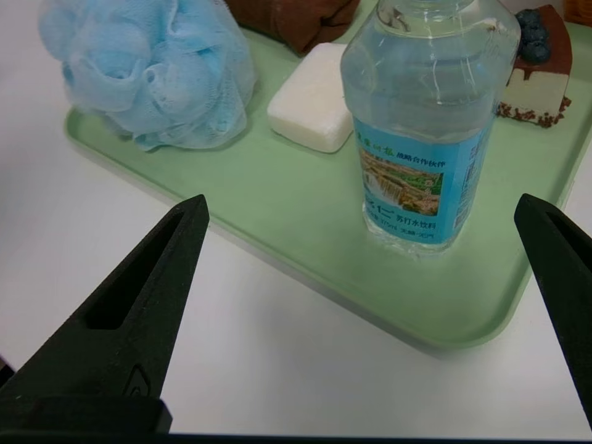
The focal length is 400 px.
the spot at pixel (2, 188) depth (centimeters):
34.9
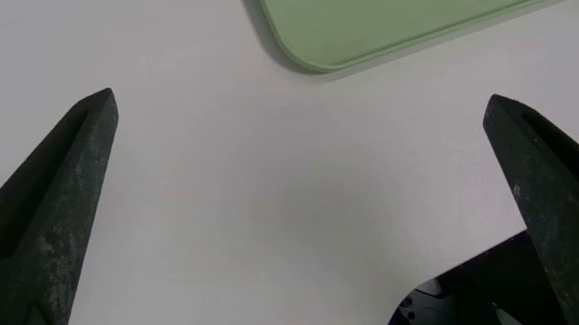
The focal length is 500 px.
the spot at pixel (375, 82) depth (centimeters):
33.3
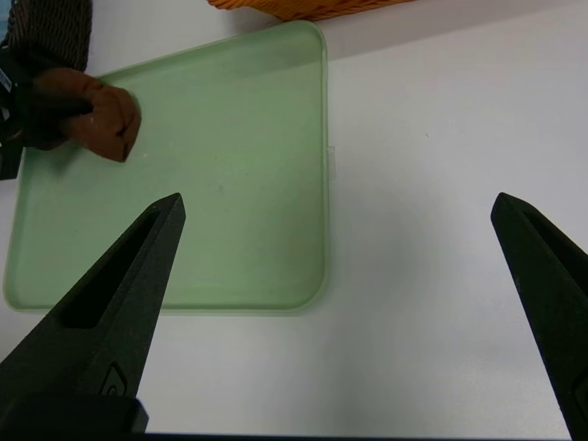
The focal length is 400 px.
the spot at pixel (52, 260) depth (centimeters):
44.3
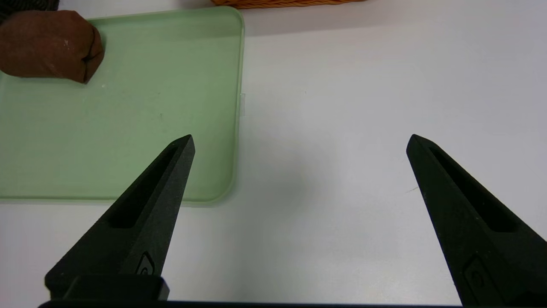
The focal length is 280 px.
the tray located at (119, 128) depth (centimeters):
36.3
